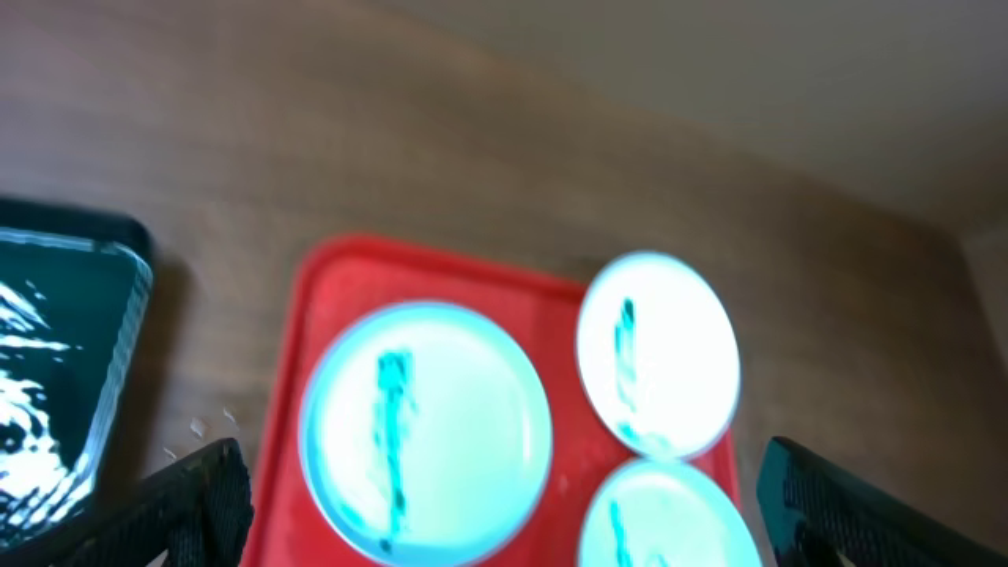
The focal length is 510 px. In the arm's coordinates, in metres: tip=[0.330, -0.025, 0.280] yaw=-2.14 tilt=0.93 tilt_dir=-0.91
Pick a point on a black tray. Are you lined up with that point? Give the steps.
Black tray: pixel (74, 251)
Spot straight below the gripper: (325, 490)
Gap right in the picture ≈ -0.174 m
Gap up in the picture ≈ 0.139 m
Picture right, in the arm's axes = (cos(yaw), sin(yaw)) = (cos(-2.14), sin(-2.14)) = (-0.539, -0.842)
Picture up, in the arm's axes = (-sin(yaw), cos(yaw)) = (0.842, -0.539)
Move = gap right × picture right + gap up × picture up = -0.174 × (-0.539, -0.842) + 0.139 × (0.842, -0.539) = (0.211, 0.072) m
Goal = tip + move = (0.330, -0.025) + (0.211, 0.072) = (0.541, 0.047) m
Distance to move = √(0.211² + 0.072²) = 0.223 m
Lined up (within 0.02 m)? 0.223 ≥ 0.02, so no
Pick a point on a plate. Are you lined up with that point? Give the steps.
Plate: pixel (426, 446)
Spot straight below the gripper: (325, 490)
Gap right in the picture ≈ 0.068 m
Gap up in the picture ≈ 0.031 m
Picture right, in the arm's axes = (cos(yaw), sin(yaw)) = (cos(-2.14), sin(-2.14)) = (-0.539, -0.842)
Picture up, in the arm's axes = (-sin(yaw), cos(yaw)) = (0.842, -0.539)
Move = gap right × picture right + gap up × picture up = 0.068 × (-0.539, -0.842) + 0.031 × (0.842, -0.539) = (-0.011, -0.074) m
Goal = tip + move = (0.330, -0.025) + (-0.011, -0.074) = (0.319, -0.099) m
Distance to move = √((-0.011)² + (-0.074)²) = 0.075 m
Lined up (within 0.02 m)? 0.075 ≥ 0.02, so no
